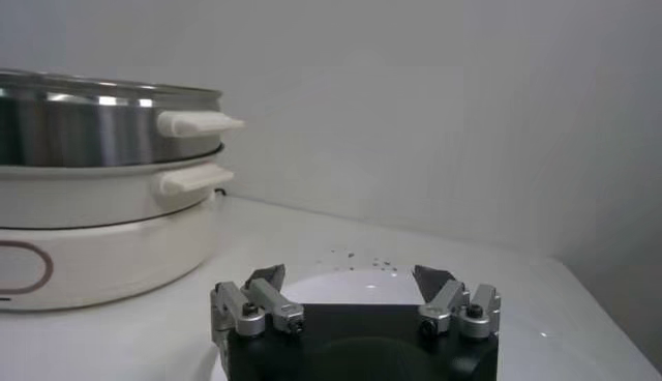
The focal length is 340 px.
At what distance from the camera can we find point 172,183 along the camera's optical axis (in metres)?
0.33

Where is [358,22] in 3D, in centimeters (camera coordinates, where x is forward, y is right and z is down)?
(58.5, 4.1, -29.4)

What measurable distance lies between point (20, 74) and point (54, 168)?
0.07 meters

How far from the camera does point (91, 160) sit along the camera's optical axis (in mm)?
292

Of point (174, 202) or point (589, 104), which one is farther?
point (589, 104)

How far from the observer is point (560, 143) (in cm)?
54.7

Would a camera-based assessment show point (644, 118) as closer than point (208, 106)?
No

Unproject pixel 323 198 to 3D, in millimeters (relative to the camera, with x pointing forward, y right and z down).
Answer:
(679, -23, 13)

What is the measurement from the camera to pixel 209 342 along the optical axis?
0.31m

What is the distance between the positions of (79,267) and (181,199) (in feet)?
0.36

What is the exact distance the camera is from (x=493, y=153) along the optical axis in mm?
576

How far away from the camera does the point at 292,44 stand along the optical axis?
625mm

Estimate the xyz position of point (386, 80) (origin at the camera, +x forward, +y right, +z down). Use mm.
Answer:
(594, 90, -196)

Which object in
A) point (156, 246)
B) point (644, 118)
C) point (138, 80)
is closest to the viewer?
point (156, 246)

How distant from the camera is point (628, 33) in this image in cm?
49.0

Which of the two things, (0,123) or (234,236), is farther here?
(234,236)

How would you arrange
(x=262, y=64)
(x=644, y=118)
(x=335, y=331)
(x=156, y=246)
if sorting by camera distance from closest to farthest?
(x=335, y=331)
(x=156, y=246)
(x=644, y=118)
(x=262, y=64)

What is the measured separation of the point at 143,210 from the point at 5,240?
10.8cm

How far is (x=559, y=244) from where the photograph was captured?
58.4 cm

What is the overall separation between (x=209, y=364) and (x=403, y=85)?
1.649ft

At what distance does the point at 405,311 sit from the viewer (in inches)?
6.31

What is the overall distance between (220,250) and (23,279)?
0.22 meters
